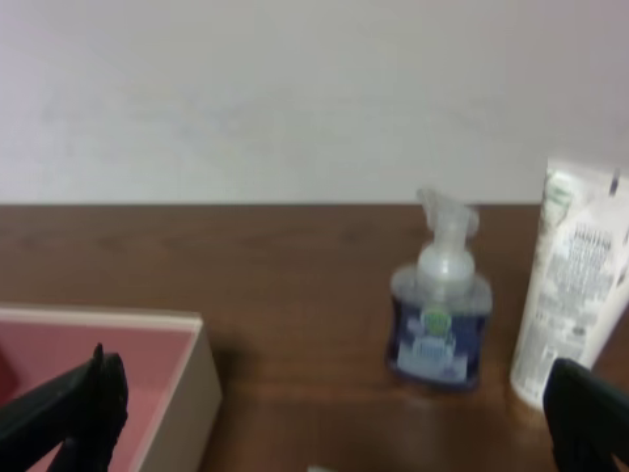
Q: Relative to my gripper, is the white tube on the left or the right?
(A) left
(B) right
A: B
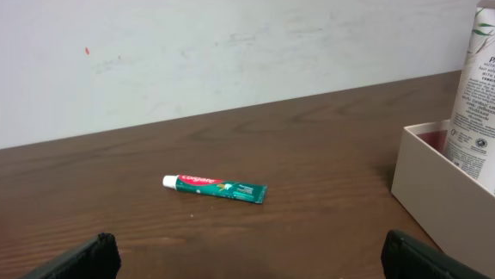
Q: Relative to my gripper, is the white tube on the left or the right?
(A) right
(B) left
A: A
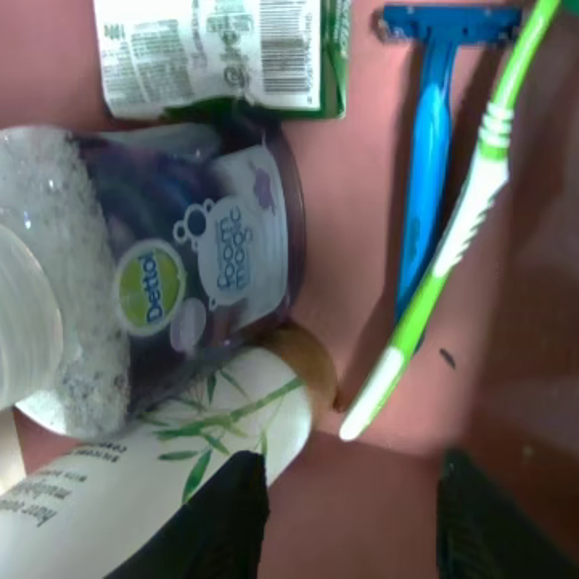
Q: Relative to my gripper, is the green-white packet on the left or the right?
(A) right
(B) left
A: B
